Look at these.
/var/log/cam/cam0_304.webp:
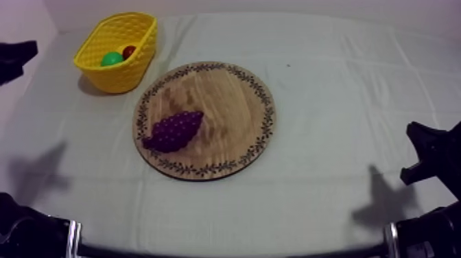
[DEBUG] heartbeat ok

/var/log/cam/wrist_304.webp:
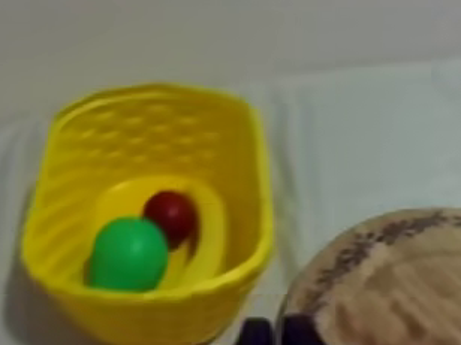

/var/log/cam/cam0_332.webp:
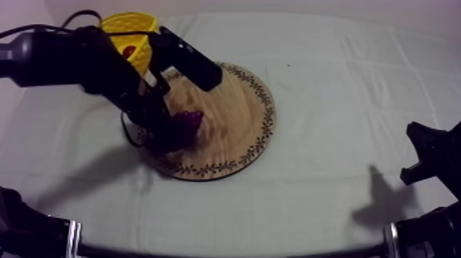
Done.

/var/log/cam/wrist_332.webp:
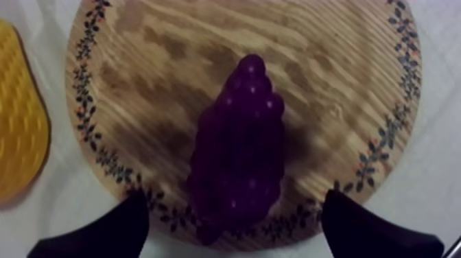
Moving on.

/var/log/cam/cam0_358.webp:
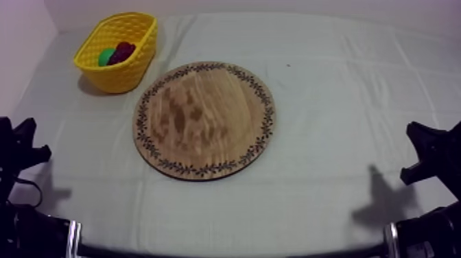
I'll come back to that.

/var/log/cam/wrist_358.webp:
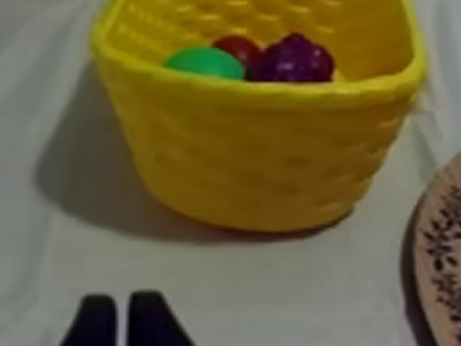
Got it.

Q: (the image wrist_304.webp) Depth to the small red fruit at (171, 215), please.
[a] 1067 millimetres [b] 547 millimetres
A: [b]
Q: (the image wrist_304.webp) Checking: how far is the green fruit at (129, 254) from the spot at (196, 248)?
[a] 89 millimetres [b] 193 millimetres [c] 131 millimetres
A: [a]
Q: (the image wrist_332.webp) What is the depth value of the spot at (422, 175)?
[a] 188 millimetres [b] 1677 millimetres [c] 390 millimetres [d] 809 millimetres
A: [a]
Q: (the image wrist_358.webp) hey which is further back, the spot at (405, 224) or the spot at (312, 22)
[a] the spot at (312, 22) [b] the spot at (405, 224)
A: [a]
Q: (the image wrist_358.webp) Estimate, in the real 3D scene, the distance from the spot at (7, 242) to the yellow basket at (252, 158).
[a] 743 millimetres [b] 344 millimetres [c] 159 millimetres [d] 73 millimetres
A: [c]
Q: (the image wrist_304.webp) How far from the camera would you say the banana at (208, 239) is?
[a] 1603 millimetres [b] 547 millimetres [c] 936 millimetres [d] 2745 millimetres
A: [b]
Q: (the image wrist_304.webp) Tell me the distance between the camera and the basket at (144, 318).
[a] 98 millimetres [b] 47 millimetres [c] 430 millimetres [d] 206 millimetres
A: [c]
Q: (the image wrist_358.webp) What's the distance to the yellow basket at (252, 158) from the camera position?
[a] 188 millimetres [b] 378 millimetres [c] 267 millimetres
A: [b]
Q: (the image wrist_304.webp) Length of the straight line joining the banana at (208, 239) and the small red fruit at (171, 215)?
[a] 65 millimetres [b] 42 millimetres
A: [b]
